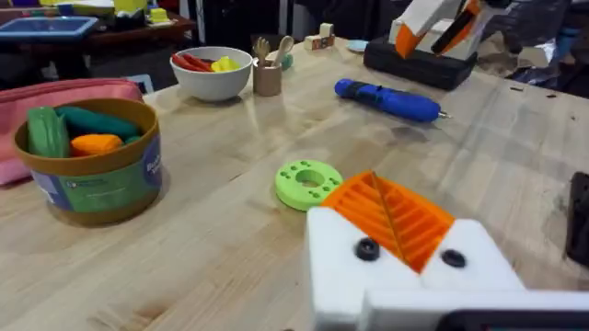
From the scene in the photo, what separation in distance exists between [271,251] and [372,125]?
33.9 cm

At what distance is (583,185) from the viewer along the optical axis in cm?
45.6

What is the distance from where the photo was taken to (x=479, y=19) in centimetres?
44.4

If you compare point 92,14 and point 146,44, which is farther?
point 146,44

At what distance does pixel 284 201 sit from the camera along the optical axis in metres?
0.417

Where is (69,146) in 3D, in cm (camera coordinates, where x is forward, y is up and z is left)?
(36.6, 2.4, 24.3)

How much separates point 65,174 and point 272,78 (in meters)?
0.426

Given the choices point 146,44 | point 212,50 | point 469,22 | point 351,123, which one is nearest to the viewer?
point 469,22

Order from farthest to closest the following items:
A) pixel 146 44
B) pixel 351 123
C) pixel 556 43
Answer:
1. pixel 146 44
2. pixel 556 43
3. pixel 351 123

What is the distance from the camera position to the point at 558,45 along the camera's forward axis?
1388mm

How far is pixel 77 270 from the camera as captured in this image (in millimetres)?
330

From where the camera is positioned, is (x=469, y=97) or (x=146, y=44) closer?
(x=469, y=97)

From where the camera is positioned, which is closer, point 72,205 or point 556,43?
point 72,205

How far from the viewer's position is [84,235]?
0.366 m

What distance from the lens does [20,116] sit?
0.430 m

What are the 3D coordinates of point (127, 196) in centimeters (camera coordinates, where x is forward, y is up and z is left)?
(36.5, -3.0, 17.9)

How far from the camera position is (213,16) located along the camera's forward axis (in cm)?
202.8

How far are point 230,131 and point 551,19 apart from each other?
1518 mm

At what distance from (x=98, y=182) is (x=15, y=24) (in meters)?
1.359

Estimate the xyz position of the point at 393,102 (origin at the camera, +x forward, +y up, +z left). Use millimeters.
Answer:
(621, 123, -188)

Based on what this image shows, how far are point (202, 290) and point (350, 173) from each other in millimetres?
260

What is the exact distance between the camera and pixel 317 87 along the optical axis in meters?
0.734

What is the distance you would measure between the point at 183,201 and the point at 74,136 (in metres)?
0.147
